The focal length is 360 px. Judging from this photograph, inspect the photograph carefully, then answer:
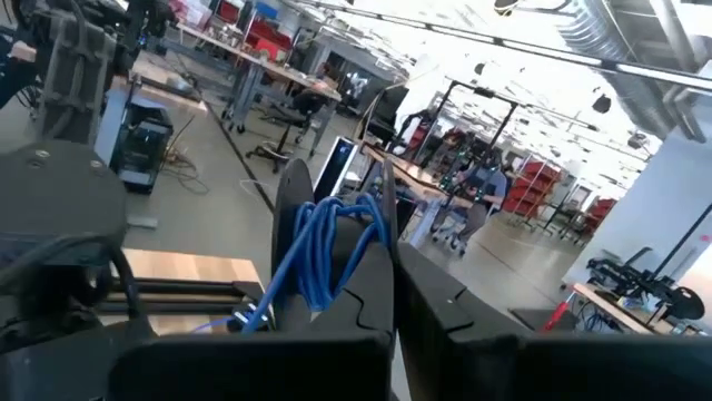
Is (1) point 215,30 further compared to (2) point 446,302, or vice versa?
(1) point 215,30

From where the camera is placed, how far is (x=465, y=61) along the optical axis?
194.63 inches

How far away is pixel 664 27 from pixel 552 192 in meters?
2.778

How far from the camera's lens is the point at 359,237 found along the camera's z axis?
118mm

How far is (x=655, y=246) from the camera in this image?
14.416 feet

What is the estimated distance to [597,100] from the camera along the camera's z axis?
16.572ft

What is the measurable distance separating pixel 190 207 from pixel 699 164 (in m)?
5.635

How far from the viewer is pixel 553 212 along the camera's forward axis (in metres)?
5.518

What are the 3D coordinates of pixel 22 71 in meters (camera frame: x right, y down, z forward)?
(-1.506, -0.566, 1.606)

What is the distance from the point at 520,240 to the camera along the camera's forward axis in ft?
18.541

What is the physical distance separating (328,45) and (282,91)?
3.599ft

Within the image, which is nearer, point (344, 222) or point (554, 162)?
point (344, 222)

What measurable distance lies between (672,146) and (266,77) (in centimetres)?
534.0

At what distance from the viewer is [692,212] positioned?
419.8cm

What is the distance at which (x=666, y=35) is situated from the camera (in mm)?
3197

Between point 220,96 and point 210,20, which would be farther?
point 220,96

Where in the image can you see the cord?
(355, 228)

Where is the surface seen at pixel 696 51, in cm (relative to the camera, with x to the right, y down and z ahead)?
(326.9, -138.1, 338.0)
